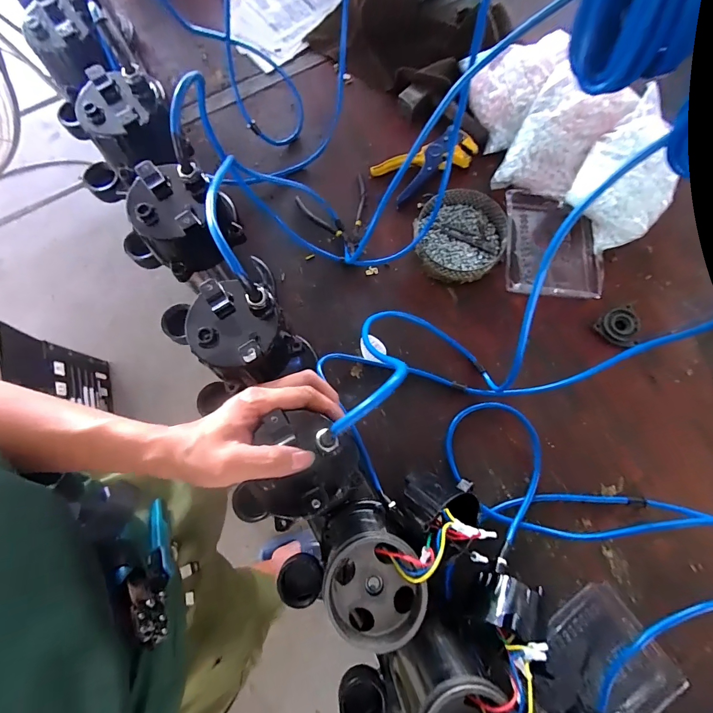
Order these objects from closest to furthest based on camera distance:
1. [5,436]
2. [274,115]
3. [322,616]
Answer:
[5,436]
[274,115]
[322,616]

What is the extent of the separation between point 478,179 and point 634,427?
45.9 centimetres

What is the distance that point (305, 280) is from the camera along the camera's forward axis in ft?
1.993

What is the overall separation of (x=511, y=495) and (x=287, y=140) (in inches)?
26.83

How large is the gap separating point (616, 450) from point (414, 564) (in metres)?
0.388

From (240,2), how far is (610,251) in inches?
33.11

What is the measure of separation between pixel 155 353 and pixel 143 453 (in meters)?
1.836

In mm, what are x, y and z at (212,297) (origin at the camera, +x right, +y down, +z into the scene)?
(-128, -52, 333)

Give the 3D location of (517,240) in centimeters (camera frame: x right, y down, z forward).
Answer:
(26.5, -19.1, 61.7)

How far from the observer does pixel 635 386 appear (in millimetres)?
555

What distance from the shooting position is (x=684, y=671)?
46.7cm

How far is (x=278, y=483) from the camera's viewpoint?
1.589 ft

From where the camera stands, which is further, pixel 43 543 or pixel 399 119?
pixel 399 119

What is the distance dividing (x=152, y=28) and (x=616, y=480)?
3.695 ft

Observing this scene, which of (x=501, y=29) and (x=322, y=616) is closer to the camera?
(x=501, y=29)

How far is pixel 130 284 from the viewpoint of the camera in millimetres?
1780

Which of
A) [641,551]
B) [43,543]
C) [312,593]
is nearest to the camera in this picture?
[43,543]

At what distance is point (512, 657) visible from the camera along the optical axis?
0.361 meters

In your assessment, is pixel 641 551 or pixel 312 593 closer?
pixel 312 593

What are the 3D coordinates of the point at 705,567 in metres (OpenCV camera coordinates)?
(0.460, 0.278, 0.494)

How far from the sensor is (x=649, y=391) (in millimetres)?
558

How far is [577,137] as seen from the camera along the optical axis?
23.49 inches

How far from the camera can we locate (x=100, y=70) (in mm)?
390
